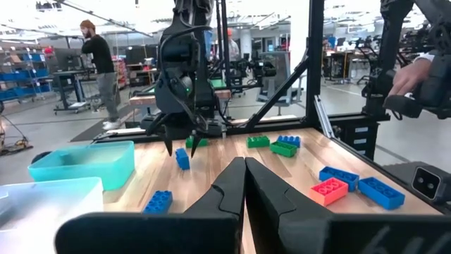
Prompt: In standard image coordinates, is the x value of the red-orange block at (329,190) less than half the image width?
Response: no

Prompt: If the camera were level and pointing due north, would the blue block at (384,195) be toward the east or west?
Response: east

